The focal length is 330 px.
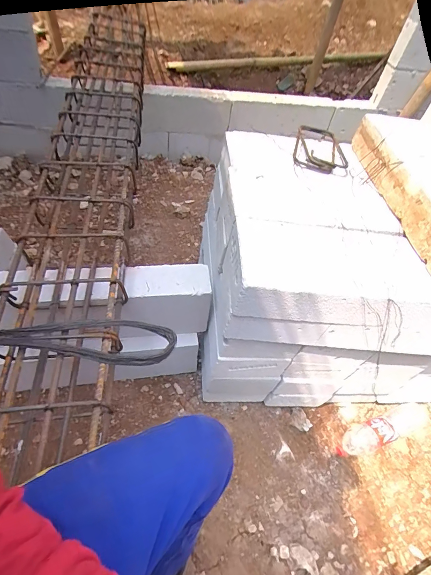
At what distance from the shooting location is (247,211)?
70.0 cm

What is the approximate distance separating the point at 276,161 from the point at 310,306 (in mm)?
376

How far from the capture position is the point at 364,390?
1013mm

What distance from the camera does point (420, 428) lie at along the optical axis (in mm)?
1081

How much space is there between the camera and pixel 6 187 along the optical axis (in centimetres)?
151.8

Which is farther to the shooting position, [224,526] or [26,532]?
[224,526]

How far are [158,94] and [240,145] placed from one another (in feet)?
2.25

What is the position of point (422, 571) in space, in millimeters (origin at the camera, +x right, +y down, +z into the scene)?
(518, 710, 826)

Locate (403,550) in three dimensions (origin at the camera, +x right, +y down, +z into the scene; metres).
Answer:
(0.511, 0.712, 0.896)

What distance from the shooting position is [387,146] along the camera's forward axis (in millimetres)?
797

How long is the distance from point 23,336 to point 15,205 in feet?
3.86

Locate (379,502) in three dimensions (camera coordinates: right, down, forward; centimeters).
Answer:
(47.9, 62.8, 96.3)

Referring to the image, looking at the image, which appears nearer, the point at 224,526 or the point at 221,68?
the point at 224,526

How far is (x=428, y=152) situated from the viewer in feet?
2.45

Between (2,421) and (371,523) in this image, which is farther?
(371,523)

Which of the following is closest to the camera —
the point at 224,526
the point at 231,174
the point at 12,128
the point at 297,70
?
the point at 231,174

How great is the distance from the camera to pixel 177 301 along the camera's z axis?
82.7 centimetres

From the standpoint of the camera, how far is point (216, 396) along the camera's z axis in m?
1.02

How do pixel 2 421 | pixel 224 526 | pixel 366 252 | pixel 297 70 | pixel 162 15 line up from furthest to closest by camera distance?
pixel 297 70
pixel 162 15
pixel 224 526
pixel 366 252
pixel 2 421

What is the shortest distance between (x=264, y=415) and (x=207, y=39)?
1.71 metres

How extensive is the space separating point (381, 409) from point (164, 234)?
1090 millimetres

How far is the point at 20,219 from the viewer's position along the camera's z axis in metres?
1.51

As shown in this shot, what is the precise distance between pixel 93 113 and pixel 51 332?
733 millimetres
